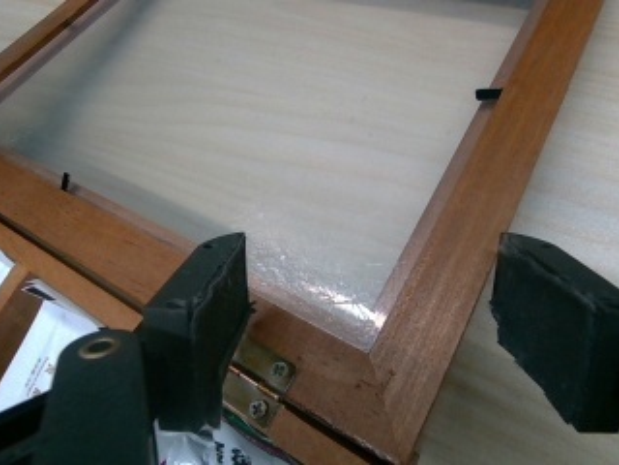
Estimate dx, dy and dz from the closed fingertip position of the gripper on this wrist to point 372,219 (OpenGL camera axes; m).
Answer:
(0.009, 0.013, -0.049)

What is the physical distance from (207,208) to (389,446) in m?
0.131

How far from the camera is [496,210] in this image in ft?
0.353

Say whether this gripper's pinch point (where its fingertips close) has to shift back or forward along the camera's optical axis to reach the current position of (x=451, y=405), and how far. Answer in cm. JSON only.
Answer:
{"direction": "forward", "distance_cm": 1.8}

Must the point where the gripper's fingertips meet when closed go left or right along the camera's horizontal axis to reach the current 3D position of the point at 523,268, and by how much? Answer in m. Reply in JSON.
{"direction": "right", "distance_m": 0.026}

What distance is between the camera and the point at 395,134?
171mm

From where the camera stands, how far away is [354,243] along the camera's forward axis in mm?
160

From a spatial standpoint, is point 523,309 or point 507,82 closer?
point 523,309

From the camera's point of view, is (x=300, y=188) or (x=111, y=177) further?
(x=111, y=177)

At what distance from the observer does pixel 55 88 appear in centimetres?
26.1

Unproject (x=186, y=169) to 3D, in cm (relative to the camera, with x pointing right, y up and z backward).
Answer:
(-5.7, 3.0, -20.1)

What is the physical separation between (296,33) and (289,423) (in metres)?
0.184

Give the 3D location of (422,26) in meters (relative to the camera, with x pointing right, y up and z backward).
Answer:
(0.052, 0.093, -0.187)

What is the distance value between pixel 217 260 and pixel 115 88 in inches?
7.94

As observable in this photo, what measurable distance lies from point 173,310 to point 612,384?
71mm

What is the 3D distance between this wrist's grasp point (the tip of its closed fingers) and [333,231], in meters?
0.054

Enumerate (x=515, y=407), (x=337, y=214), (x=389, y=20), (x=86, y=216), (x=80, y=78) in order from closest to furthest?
1. (x=515, y=407)
2. (x=86, y=216)
3. (x=337, y=214)
4. (x=389, y=20)
5. (x=80, y=78)

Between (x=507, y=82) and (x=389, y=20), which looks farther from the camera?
(x=389, y=20)

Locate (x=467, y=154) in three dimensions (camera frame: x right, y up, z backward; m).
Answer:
(0.047, 0.023, -0.123)

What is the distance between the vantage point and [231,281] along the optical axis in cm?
8.4

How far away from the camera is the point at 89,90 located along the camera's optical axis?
0.816 ft

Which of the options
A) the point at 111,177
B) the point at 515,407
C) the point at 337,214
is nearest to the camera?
the point at 515,407

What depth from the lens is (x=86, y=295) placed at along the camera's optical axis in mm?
126

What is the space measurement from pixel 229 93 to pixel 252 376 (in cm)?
15.3

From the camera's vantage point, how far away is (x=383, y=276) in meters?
0.151

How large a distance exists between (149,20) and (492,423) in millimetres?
272

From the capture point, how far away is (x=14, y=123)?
262 mm
